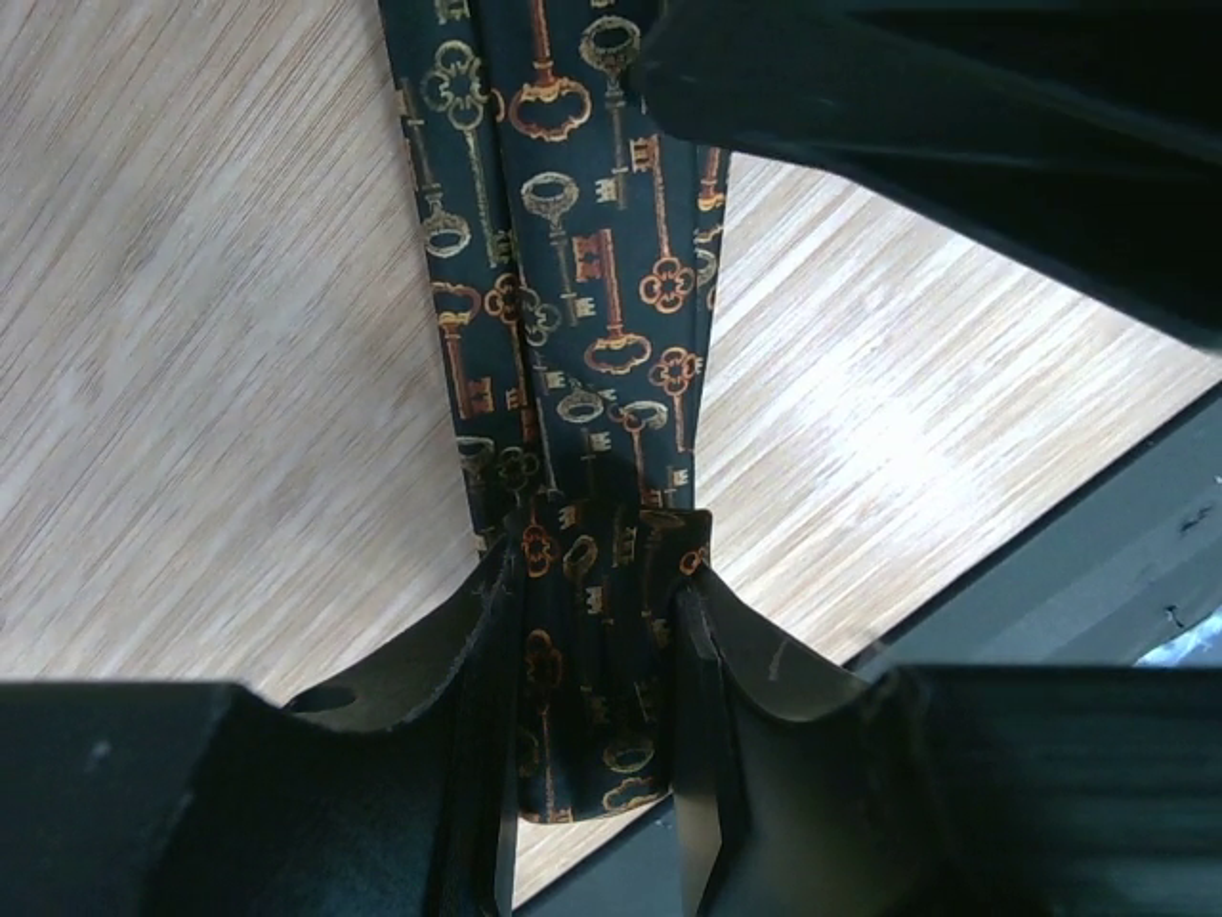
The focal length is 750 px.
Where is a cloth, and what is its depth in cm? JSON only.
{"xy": [569, 220], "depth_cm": 12.6}
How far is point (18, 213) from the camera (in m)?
0.114
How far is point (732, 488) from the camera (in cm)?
18.6
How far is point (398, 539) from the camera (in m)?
0.170
